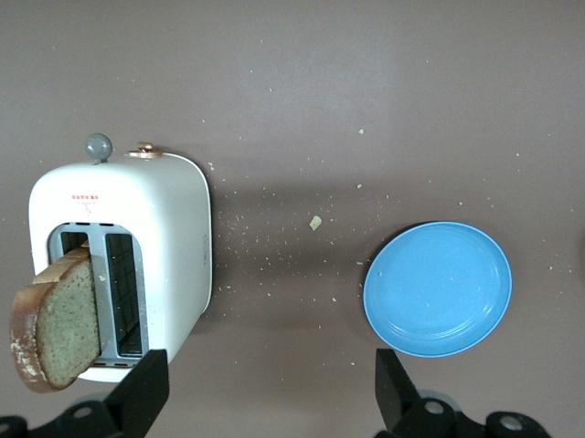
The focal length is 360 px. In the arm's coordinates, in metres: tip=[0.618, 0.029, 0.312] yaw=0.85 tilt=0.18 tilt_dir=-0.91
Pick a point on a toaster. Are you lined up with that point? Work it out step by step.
Toaster: at (119, 265)
Where the gripper would land: (295, 205)
Gap right in the picture: about -0.171 m
Gap up in the picture: about -0.026 m
Picture right, in the arm's axes = (cos(yaw), sin(yaw)) = (cos(0.85), sin(0.85)) = (0.660, 0.751)
Picture up, in the arm's axes = (-sin(yaw), cos(yaw)) = (-0.751, 0.660)
Move = gap right * picture right + gap up * picture up = -0.171 * (0.660, 0.751) + (-0.026) * (-0.751, 0.660) = (-0.093, -0.146) m
Goal = tip + move = (0.618, 0.029) + (-0.093, -0.146) = (0.525, -0.117) m
Length of the move = sqrt((-0.093)^2 + (-0.146)^2) = 0.173 m
Lined up (within 0.02 m)? 0.173 >= 0.02, so no
